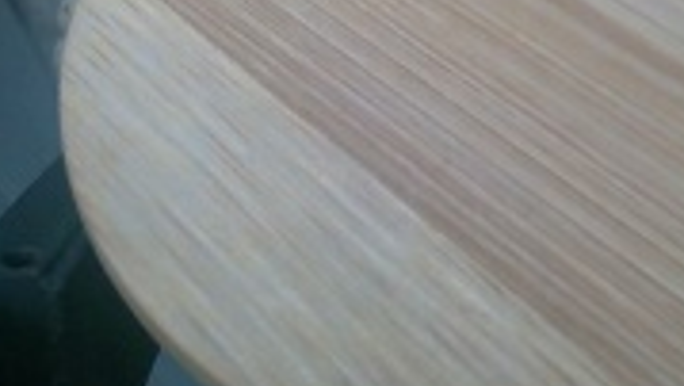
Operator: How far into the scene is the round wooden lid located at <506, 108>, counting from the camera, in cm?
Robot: 5.2 cm.
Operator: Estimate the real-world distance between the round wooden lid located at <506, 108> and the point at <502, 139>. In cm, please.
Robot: 0.2 cm.
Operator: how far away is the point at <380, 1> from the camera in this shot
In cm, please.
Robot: 5.6 cm.
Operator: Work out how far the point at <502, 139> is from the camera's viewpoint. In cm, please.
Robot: 5.0 cm.
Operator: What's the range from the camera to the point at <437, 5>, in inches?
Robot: 2.2 in.
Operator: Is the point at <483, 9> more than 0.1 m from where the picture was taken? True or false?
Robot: False.
